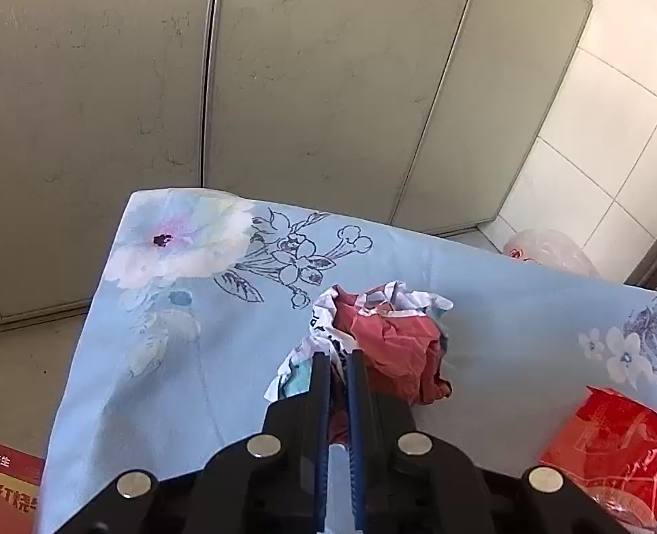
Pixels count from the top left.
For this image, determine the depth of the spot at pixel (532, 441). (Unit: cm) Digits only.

17.4

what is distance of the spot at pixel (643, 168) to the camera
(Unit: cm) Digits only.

67.3

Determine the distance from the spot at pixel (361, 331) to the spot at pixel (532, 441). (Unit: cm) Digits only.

11.1

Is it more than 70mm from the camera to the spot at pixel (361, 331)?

yep

